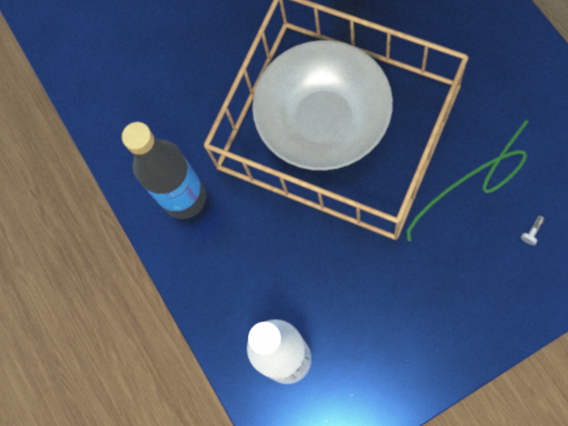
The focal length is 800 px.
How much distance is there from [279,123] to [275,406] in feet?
1.193

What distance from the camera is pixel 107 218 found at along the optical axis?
1.776 m

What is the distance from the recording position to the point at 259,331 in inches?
30.47

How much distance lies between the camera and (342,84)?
107.4cm

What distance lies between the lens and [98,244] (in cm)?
176.2

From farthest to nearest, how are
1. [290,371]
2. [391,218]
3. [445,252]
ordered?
[445,252] > [391,218] > [290,371]

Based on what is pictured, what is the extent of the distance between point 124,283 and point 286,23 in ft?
2.723

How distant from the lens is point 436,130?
0.958m

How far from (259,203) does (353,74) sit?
212 millimetres

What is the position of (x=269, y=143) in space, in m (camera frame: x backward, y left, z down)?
(-1.020, 0.019, -0.088)

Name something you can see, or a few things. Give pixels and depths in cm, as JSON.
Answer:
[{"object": "bottle", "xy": [278, 352], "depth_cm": 79.8}, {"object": "bowl", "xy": [322, 104], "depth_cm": 107.3}, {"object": "bolt", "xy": [532, 232], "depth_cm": 99.1}]

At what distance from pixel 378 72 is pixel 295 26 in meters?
0.149

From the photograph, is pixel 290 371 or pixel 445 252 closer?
pixel 290 371

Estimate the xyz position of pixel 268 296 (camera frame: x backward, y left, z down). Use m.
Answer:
(-1.016, 0.020, 0.106)

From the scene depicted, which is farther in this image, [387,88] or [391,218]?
[387,88]

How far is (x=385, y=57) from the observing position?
107.9 centimetres

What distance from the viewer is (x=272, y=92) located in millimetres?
1062

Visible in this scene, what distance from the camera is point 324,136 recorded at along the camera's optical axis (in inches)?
41.77
